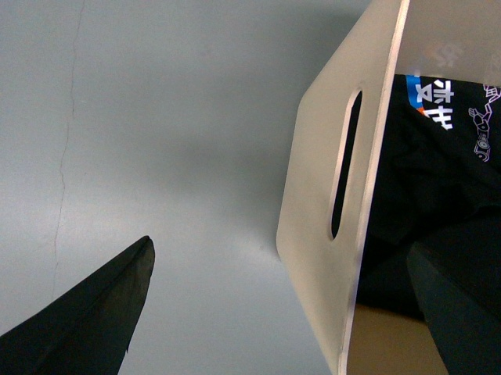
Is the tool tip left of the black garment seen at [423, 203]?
yes
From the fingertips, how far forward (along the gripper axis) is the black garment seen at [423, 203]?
The black garment seen at [423, 203]: 0.183 m.
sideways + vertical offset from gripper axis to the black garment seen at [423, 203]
Move the gripper 0.163 m to the right and 0.098 m down.
